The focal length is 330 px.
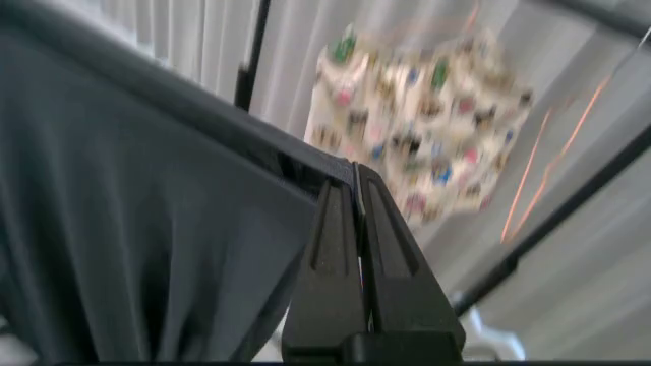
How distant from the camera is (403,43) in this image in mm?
1165

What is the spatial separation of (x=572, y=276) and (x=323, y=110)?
1.055 meters

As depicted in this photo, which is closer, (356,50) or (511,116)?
(356,50)

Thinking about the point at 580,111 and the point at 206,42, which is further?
the point at 206,42

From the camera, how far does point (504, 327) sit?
129.4 cm

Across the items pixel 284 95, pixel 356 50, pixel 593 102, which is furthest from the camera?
pixel 284 95

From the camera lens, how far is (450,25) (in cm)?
105.2

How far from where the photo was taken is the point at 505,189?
109.9 cm

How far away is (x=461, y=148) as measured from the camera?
64.7cm

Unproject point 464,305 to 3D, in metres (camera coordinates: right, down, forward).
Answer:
(0.277, 0.246, 0.645)

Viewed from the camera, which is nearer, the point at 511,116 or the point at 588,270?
the point at 511,116

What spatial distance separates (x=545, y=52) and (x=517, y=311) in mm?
912

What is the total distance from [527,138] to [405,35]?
20.92 inches

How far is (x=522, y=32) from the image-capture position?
0.938 meters

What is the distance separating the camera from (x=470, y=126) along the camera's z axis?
0.600 metres

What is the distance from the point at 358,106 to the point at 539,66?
71.2 cm

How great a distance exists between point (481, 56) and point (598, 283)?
0.966m

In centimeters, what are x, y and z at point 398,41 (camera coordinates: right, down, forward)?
(26.6, -49.6, 117.5)

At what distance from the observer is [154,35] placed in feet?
6.911

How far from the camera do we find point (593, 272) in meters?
1.035

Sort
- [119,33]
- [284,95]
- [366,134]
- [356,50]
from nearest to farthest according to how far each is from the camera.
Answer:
[356,50]
[366,134]
[284,95]
[119,33]

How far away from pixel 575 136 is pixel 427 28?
557 mm

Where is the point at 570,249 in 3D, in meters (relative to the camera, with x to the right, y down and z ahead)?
(0.787, 0.221, 1.043)
